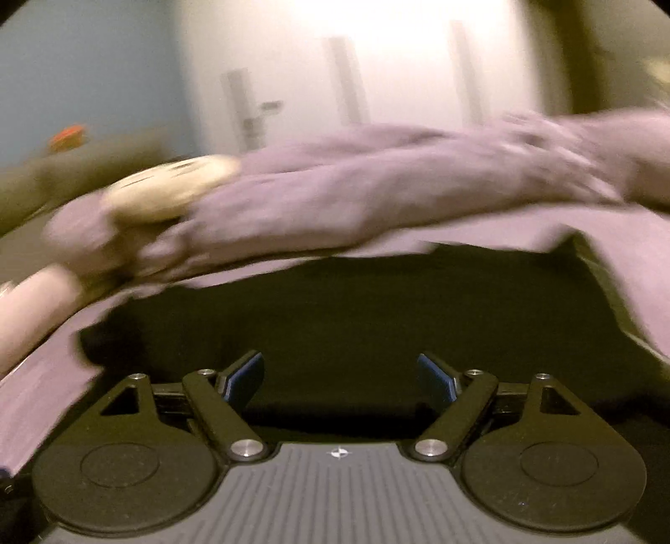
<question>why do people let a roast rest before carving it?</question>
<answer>resting lets the juices settle so the meat stays moist when you cut it.</answer>
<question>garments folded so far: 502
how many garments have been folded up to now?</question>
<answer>502 garments have been folded so far.</answer>
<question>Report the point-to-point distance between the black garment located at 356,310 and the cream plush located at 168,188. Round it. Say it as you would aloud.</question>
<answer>Forty-eight centimetres</answer>
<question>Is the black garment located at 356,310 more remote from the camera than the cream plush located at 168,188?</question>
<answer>No</answer>
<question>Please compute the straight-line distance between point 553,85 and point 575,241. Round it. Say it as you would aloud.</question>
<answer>Three hundred fifty-four centimetres</answer>
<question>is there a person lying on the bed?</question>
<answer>no, nobody's there.</answer>
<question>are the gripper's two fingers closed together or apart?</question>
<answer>they're apart, with a wide gap between them.</answer>
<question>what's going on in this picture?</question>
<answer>a two-fingered gripper is facing a bed with a dark piece of cloth spread on it, a bunched-up mauve cover behind it and white doors at the back.</answer>
